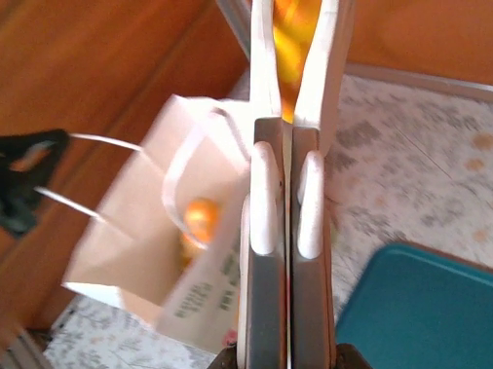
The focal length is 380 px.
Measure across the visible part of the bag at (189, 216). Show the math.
Actual size ≈ 20.3 cm
Edge pixels: (141, 317), (245, 102)
Size in pixels = √((245 - 141)² + (317 - 102)²) = 239 px
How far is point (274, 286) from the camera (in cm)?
8.1
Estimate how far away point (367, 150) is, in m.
0.583
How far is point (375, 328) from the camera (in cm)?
46.0
